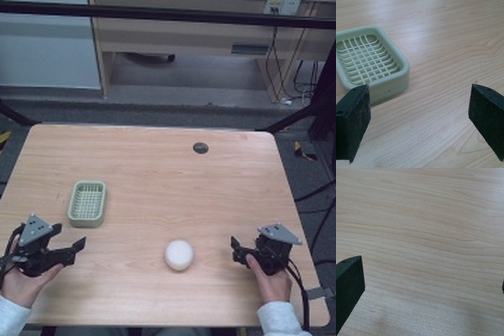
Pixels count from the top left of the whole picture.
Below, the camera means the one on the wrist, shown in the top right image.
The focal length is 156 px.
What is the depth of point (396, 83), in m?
0.189
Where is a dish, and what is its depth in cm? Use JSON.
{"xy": [368, 59], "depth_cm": 22.4}
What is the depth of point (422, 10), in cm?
36.4
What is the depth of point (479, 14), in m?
0.371
